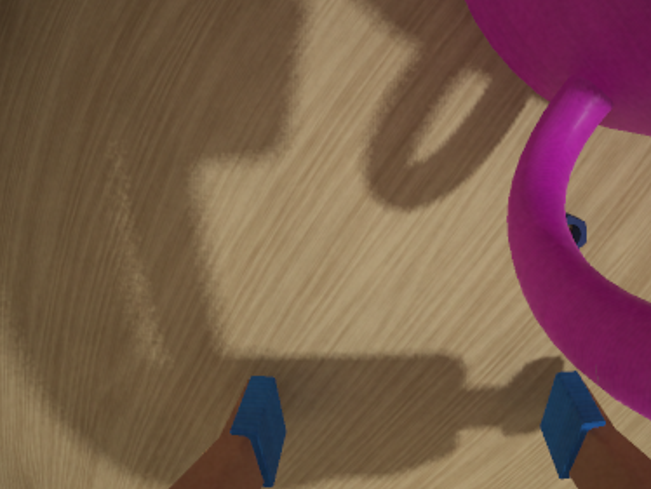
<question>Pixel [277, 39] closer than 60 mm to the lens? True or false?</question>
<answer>False</answer>
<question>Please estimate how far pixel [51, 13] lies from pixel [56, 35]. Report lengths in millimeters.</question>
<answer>8 mm</answer>
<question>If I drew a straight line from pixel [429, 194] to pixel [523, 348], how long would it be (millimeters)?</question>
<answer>55 mm</answer>
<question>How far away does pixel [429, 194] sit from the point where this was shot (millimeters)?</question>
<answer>98 mm</answer>
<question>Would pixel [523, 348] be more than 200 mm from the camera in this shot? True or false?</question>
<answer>False</answer>
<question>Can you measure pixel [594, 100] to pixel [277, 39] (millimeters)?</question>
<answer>69 mm</answer>
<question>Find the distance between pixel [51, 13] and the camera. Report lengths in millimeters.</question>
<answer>89 mm</answer>
